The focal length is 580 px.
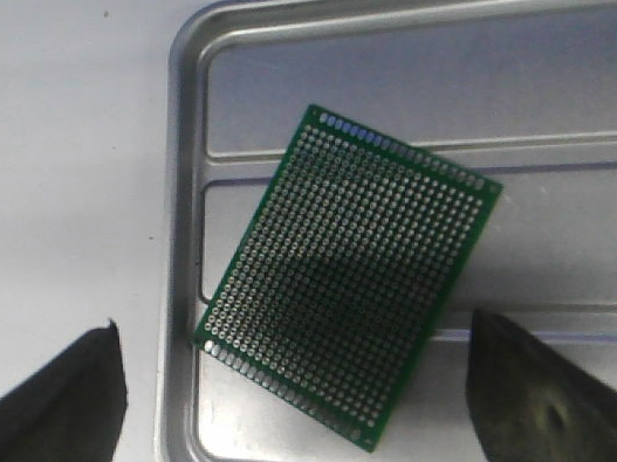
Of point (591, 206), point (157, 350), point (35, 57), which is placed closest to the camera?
point (591, 206)

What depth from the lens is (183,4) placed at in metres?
0.190

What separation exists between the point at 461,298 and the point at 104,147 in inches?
4.85

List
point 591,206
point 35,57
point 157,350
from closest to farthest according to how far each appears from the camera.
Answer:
point 591,206
point 157,350
point 35,57

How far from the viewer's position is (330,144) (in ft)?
0.561

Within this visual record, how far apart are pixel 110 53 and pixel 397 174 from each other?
0.108 metres

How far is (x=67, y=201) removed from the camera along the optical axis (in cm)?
19.1

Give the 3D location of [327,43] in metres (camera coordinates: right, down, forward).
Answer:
(0.006, -0.058, 0.176)

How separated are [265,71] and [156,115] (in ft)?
0.130

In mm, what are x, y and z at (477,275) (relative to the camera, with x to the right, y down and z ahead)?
(45, 12, 159)

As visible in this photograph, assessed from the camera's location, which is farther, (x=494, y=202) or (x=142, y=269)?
(x=142, y=269)

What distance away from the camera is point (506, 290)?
6.19 inches

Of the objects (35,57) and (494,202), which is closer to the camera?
(494,202)

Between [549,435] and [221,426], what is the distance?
0.105m

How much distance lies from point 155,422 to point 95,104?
106 mm

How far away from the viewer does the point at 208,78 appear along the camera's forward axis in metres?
0.182

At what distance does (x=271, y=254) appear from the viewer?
171 mm

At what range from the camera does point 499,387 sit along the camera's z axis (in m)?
0.104

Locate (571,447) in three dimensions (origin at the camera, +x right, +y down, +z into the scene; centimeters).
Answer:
(3.6, 2.9, 8.2)

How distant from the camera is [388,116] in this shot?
0.170 metres

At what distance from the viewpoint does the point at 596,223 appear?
15.4cm

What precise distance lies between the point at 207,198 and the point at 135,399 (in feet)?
0.216

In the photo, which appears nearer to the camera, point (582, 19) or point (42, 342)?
point (582, 19)
